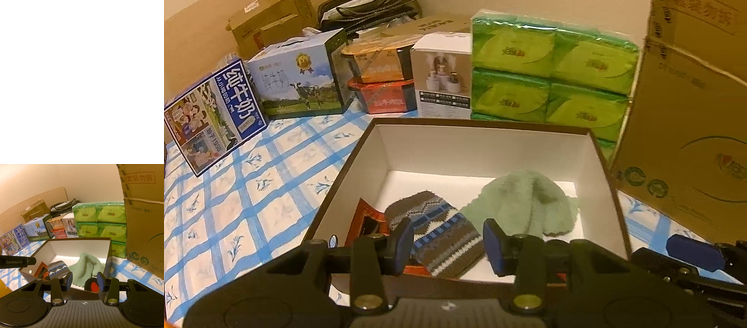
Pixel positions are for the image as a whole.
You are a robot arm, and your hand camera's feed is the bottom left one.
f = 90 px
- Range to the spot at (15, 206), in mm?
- 1196 millimeters.
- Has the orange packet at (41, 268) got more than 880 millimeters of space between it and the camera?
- No.
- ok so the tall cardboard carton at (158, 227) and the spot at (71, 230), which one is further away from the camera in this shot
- The spot at (71, 230).
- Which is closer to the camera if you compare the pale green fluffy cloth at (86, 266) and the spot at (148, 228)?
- The spot at (148, 228).
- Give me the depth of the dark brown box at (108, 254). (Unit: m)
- 0.301 meters.
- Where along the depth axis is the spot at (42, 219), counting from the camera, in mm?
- 698 millimeters.
